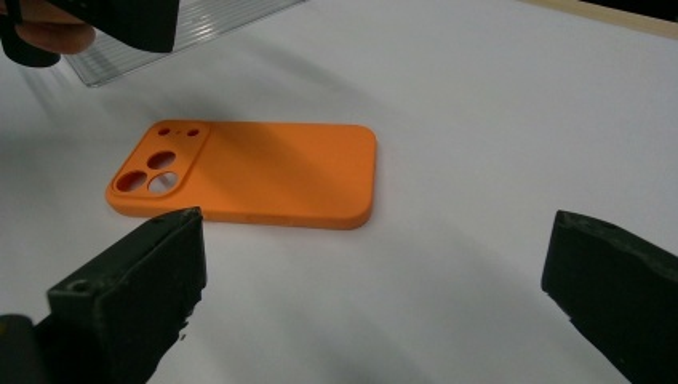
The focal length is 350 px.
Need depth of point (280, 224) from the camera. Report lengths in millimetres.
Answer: 190 millimetres, roughly.
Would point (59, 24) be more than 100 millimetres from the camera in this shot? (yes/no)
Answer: Yes
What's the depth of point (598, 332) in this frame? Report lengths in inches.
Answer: That's 2.8 inches.
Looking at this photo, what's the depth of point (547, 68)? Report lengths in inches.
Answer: I'd say 10.8 inches.
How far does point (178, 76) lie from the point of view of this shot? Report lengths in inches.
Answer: The depth is 11.9 inches.
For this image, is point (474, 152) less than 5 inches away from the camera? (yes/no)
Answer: No
